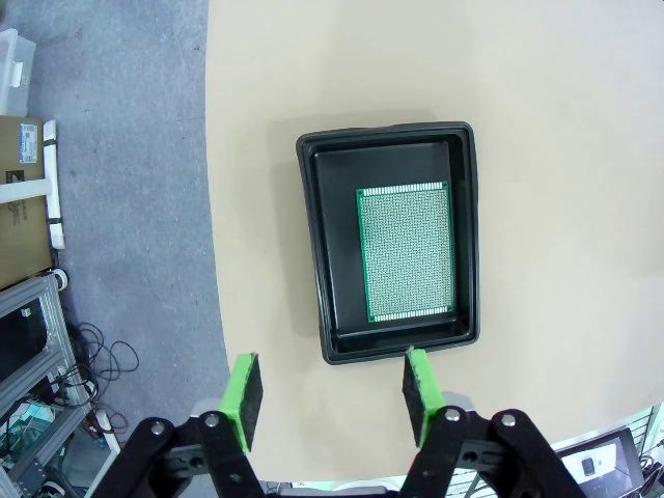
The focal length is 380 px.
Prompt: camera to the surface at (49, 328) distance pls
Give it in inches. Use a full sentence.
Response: The range from the camera to the surface at (49, 328) is 42.7 inches.

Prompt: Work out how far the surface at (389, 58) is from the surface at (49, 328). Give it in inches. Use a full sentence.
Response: The real-world distance between the surface at (389, 58) and the surface at (49, 328) is approximately 56.2 inches.

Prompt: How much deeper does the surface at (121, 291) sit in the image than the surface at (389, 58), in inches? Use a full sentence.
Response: The depth of the surface at (121, 291) minus the depth of the surface at (389, 58) comes out to 37.3 inches.

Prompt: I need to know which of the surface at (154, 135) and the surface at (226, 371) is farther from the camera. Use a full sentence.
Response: Comparing the surface at (226, 371) and the surface at (154, 135), the more distant object is the surface at (226, 371).

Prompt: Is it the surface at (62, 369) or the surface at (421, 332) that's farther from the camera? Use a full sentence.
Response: Between the surface at (421, 332) and the surface at (62, 369), the one that lies farther from the camera is the surface at (62, 369).

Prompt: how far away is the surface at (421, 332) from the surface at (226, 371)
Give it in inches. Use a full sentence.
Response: The estimated distance from the surface at (421, 332) to the surface at (226, 371) is 45.5 inches.

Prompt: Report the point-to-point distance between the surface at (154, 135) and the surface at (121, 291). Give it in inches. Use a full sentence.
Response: A straight line from the surface at (154, 135) to the surface at (121, 291) would be 22.7 inches long.

